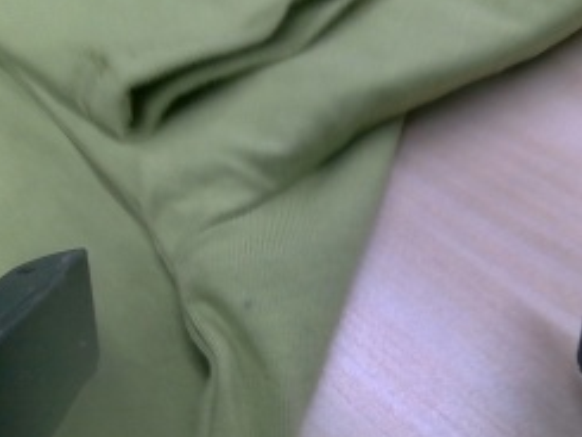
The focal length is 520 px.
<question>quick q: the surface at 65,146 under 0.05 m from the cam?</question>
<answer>No</answer>
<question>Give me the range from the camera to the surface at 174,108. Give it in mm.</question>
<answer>It's roughly 121 mm from the lens.</answer>
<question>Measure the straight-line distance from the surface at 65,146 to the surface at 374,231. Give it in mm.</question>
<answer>Best guess: 73 mm.</answer>
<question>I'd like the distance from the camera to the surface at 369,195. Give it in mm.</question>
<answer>Approximately 119 mm.</answer>
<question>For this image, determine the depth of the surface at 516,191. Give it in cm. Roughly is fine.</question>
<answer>12 cm or so.</answer>
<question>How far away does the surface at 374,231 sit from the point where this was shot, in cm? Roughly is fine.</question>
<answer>The depth is 12 cm.</answer>
